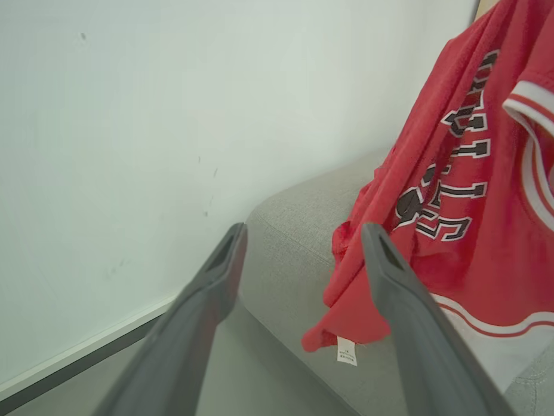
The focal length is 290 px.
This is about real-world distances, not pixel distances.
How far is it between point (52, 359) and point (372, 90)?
105.8 cm

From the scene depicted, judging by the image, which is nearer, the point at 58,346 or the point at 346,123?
the point at 58,346

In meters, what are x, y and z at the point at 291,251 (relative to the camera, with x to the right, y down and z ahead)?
(0.025, 0.074, 0.486)

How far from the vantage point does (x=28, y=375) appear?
0.51 meters

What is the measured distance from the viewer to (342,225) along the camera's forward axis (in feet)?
1.54

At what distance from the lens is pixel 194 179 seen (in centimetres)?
61.2

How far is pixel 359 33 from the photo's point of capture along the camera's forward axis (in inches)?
30.70

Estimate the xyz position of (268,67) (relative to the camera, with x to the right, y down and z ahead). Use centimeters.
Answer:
(-1.7, -30.0, 63.3)

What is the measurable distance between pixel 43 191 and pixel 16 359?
31.1 cm

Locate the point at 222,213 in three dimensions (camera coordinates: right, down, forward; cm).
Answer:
(-12.6, 1.2, 69.9)

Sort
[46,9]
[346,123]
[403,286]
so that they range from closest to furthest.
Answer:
[403,286], [46,9], [346,123]

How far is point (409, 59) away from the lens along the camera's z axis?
100.6 centimetres

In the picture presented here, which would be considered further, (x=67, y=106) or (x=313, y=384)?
(x=313, y=384)

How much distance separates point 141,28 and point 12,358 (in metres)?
0.59

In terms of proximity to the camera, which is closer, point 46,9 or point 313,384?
point 46,9

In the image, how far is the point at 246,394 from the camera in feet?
1.87

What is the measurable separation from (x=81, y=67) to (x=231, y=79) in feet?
0.82

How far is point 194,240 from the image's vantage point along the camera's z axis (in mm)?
672

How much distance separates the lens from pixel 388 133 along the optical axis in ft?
3.64

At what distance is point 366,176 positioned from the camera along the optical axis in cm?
65.7

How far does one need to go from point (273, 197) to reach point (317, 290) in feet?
0.75

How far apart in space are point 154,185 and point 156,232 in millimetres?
99

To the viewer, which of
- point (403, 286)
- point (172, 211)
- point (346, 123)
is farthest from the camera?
point (346, 123)
